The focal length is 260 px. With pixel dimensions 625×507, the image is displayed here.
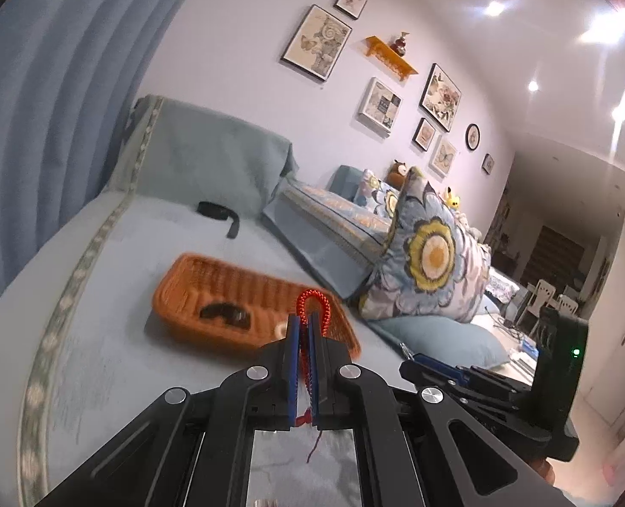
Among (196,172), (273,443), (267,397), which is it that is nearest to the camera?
(267,397)

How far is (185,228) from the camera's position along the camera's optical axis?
737 millimetres

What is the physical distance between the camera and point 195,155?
3.309ft

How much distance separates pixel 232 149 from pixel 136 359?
105.3 cm

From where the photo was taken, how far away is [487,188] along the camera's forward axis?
2569mm

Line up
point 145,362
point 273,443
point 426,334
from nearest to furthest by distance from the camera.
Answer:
point 273,443 < point 145,362 < point 426,334

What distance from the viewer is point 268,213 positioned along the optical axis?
1.18 metres

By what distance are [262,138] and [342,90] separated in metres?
0.64

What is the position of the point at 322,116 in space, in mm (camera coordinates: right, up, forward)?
(63, 800, 1388)

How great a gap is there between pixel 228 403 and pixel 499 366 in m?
1.12

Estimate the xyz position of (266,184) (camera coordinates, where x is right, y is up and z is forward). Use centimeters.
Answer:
(-22.0, 33.1, 121.3)

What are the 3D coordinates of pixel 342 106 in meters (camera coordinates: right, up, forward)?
(0.190, 0.894, 1.412)

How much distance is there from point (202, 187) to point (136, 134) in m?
0.40

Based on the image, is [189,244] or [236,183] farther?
[236,183]

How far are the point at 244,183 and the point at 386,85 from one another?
46.87 inches

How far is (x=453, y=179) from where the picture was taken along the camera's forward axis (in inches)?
85.76

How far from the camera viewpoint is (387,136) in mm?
1644

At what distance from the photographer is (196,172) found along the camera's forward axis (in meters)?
1.03

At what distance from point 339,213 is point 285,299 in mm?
498

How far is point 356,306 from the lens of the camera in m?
0.69

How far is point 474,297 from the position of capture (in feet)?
2.50

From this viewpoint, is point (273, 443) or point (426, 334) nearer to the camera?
point (273, 443)

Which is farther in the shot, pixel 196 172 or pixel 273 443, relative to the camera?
pixel 196 172
